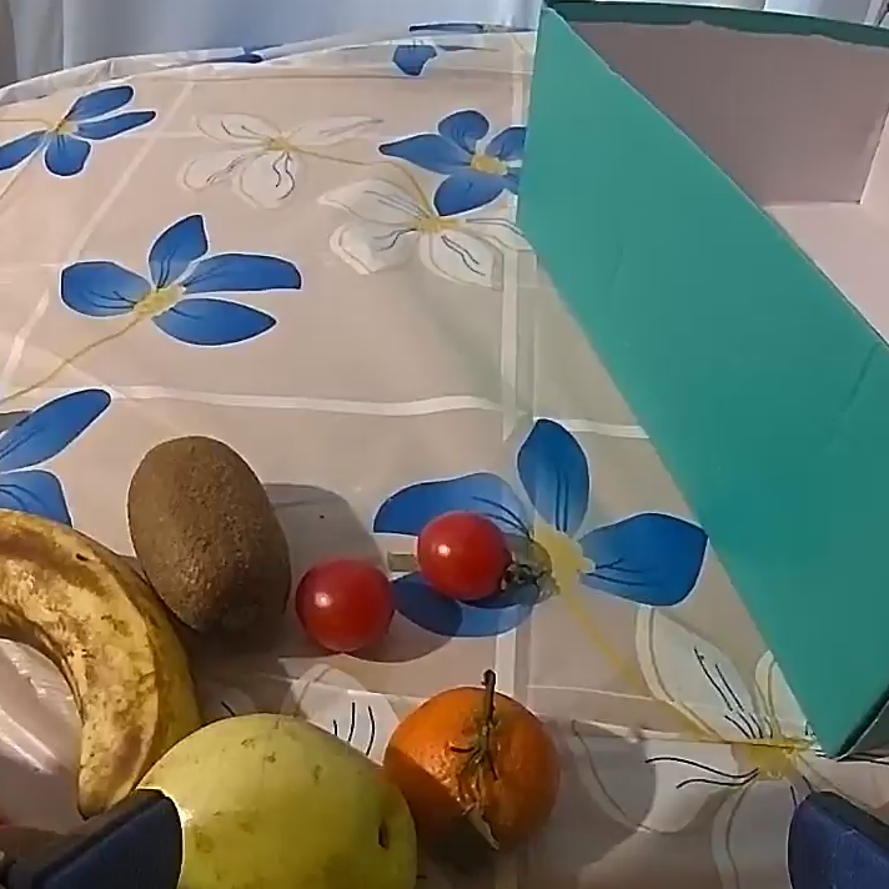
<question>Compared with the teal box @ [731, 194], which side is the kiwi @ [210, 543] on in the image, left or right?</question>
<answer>left</answer>
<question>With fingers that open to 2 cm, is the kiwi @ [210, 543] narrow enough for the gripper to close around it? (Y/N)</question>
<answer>N.</answer>
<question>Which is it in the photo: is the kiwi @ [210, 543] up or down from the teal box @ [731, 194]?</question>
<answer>down</answer>
